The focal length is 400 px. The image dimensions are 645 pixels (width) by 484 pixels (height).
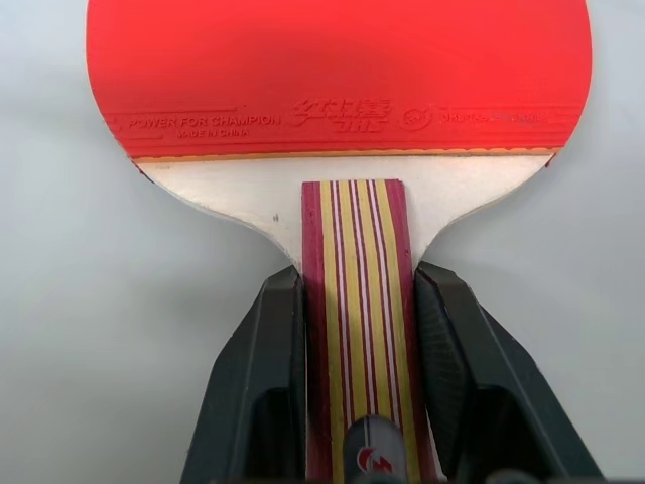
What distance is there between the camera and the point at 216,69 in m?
0.10

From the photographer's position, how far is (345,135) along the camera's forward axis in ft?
0.33

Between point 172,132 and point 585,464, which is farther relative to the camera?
point 172,132

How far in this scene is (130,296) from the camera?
10.7 centimetres

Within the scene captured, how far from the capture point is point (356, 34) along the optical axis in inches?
4.15

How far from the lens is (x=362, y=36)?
105mm

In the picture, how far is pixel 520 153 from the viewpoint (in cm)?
10.3

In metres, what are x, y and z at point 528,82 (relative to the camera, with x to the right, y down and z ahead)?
(0.058, -0.043, 0.107)

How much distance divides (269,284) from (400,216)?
34 mm

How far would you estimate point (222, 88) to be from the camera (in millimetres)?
102

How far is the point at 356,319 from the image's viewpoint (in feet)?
0.26

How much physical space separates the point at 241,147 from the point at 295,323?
2.00 inches

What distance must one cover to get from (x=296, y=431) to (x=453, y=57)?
10.0cm

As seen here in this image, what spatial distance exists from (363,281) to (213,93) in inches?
2.43

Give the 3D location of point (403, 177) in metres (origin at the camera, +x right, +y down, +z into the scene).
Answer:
(0.021, -0.016, 0.098)

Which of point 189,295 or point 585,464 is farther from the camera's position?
point 189,295

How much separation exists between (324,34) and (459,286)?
7.5 cm

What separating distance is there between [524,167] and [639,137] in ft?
0.20

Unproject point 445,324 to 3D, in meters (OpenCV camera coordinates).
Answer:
(0.022, 0.014, 0.067)

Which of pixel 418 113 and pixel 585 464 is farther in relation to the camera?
pixel 418 113

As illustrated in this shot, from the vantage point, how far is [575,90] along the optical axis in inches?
4.24
